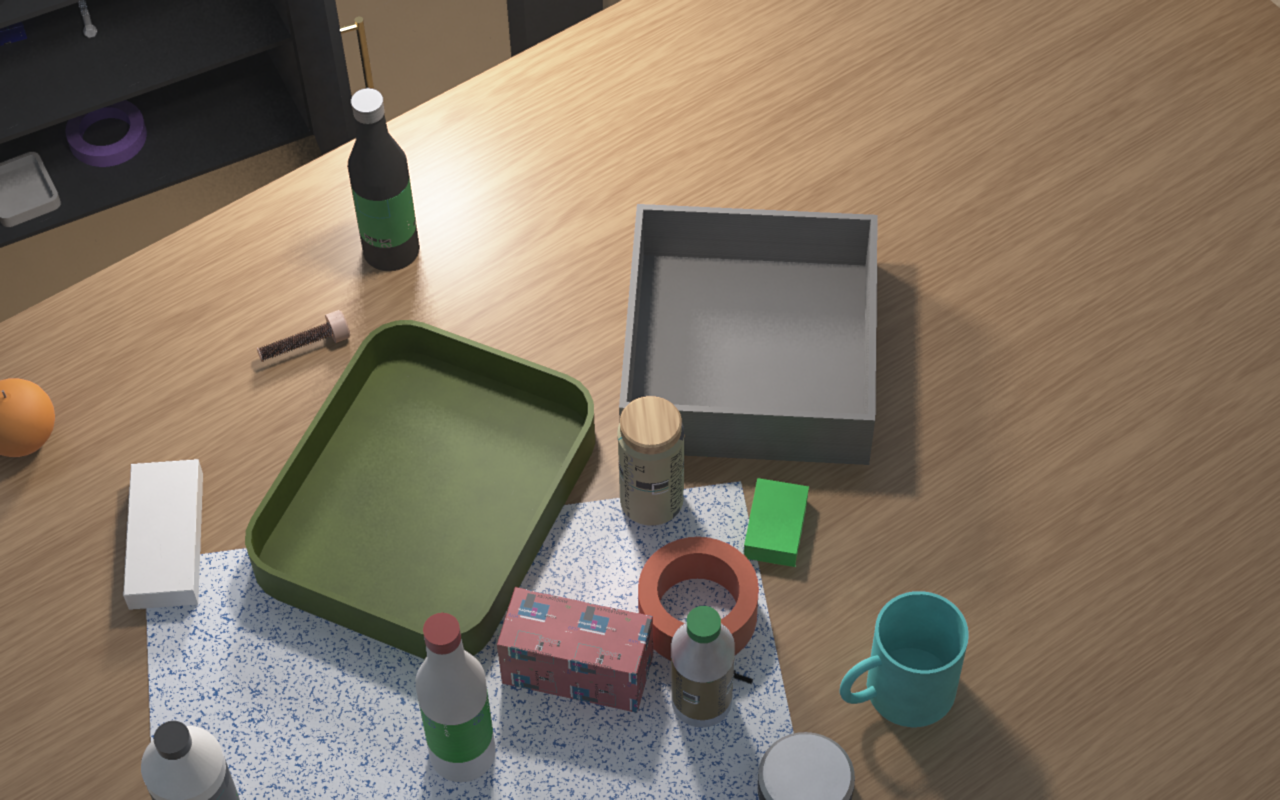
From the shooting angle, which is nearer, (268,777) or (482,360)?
(268,777)

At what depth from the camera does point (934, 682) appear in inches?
78.71

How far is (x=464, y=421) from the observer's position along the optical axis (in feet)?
7.408

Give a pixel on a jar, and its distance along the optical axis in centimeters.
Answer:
[651, 460], 209.0 centimeters

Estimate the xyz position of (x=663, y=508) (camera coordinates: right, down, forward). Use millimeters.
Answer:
(22, 103, 2163)

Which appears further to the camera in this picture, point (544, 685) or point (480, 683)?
point (544, 685)

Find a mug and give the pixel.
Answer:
(916, 645)

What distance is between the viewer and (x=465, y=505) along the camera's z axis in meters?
2.203

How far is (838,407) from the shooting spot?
2.264 metres

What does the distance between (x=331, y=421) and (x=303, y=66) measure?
1.132 meters

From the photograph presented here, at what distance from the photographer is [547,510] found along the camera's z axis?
2.155 metres

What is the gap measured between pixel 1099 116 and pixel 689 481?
0.649 m

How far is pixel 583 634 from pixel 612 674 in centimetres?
4.5

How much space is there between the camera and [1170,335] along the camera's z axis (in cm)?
231.3

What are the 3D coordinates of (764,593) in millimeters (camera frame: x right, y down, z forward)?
(117, 182, 2149)

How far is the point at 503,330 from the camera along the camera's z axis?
2.326 meters

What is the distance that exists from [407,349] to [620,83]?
0.424 meters

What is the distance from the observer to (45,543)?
2189 mm

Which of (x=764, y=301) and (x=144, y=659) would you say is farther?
(x=764, y=301)
